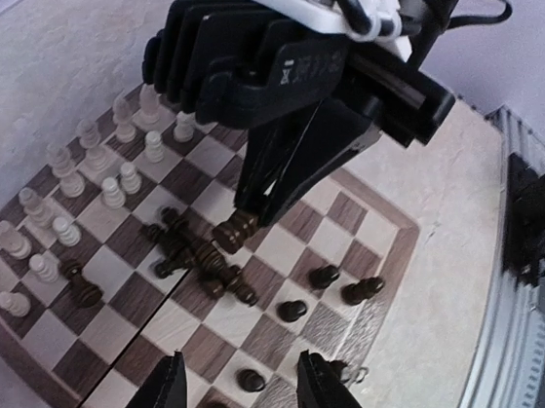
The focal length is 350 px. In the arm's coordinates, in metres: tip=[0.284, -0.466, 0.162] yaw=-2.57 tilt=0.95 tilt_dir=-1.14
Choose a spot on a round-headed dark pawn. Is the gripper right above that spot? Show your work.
Round-headed dark pawn: pixel (250, 379)
Spot straight below the gripper: (206, 367)
Error right in the picture ≈ 0.026 m
Error up in the picture ≈ -0.008 m
Picture right, in the arm's axes = (cos(yaw), sin(yaw)) = (cos(-2.57), sin(-2.57)) = (-0.841, -0.541)
Picture up, in the arm's axes = (-sin(yaw), cos(yaw)) = (0.541, -0.841)
Move = error right × picture right + error up × picture up = 0.026 × (-0.841, -0.541) + (-0.008) × (0.541, -0.841) = (-0.026, -0.007) m
New position = tip + move = (0.284, -0.466) + (-0.026, -0.007) = (0.258, -0.473) m
Distance to move = √((-0.026)² + (-0.007)²) = 0.027 m
Lined up (within 0.02 m)? 0.027 ≥ 0.02, so no
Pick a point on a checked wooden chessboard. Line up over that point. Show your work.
Checked wooden chessboard: pixel (85, 359)
Spot straight below the gripper: (206, 367)
Error right in the picture ≈ -0.080 m
Error up in the picture ≈ 0.000 m
Picture right, in the arm's axes = (cos(yaw), sin(yaw)) = (cos(-2.57), sin(-2.57)) = (-0.841, -0.541)
Picture up, in the arm's axes = (-sin(yaw), cos(yaw)) = (0.541, -0.841)
Move = error right × picture right + error up × picture up = -0.080 × (-0.841, -0.541) + 0.000 × (0.541, -0.841) = (0.067, 0.043) m
New position = tip + move = (0.284, -0.466) + (0.067, 0.043) = (0.351, -0.423) m
Distance to move = √(0.067² + 0.043²) = 0.080 m
Lined up already (within 0.02 m)? 0.080 ≥ 0.02, so no
